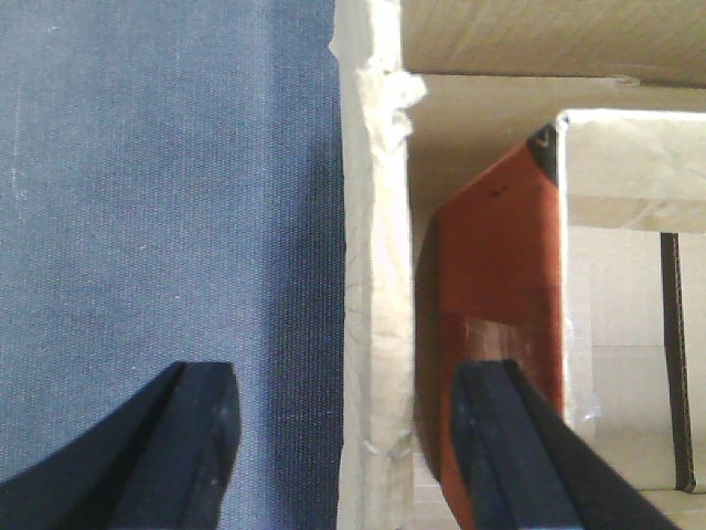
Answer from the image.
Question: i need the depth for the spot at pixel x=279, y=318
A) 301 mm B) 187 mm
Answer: A

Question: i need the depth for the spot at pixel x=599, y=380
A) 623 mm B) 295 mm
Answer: B

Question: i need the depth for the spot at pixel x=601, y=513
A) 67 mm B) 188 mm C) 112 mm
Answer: A

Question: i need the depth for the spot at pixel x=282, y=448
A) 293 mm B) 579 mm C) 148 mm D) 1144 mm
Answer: A

